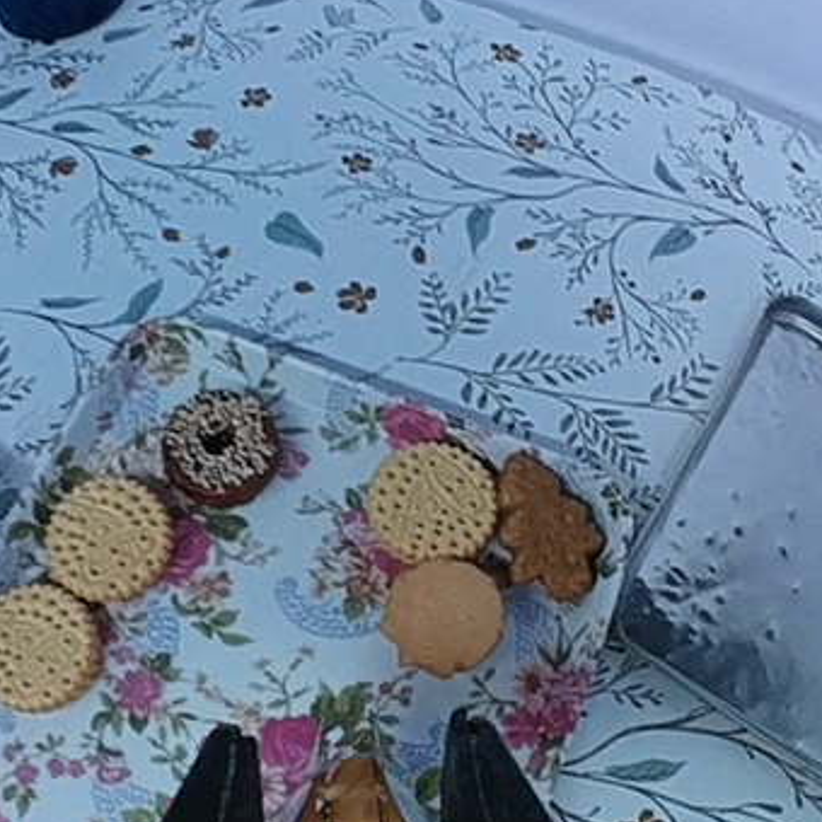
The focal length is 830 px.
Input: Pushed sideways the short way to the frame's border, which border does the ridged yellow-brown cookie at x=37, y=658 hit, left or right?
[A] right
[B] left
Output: B
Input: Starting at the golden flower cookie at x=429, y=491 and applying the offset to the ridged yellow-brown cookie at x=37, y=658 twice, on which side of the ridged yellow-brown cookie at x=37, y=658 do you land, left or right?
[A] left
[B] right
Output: A
